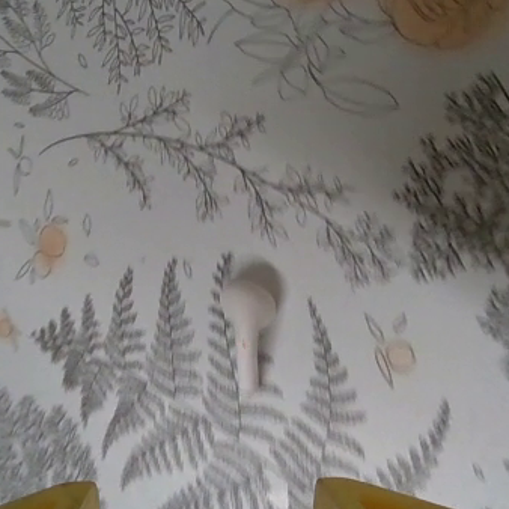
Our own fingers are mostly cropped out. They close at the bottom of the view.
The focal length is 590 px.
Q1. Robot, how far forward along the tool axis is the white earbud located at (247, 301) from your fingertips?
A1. About 79 millimetres.

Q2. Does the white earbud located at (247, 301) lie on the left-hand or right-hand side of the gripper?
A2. Right.

